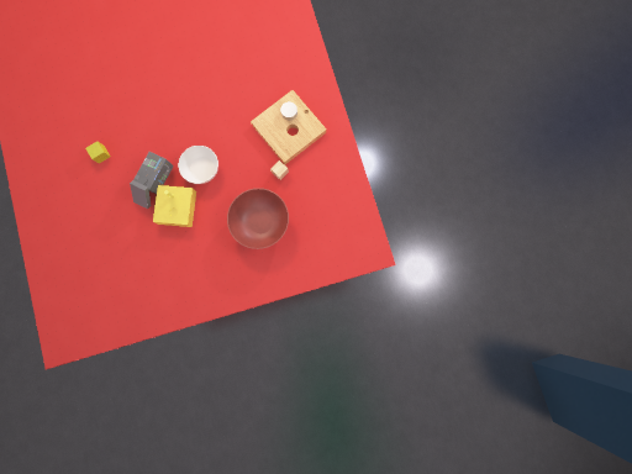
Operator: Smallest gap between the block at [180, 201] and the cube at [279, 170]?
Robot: Approx. 8.9 inches.
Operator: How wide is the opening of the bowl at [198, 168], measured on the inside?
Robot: Approx. 4.3 inches.
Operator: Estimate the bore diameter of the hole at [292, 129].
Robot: Approx. 1.4 inches.
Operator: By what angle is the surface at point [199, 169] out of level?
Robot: Approx. 0°.
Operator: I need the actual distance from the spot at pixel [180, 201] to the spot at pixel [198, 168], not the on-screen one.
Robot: Approx. 4.7 inches.
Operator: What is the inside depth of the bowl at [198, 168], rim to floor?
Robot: Approx. 1.7 inches.
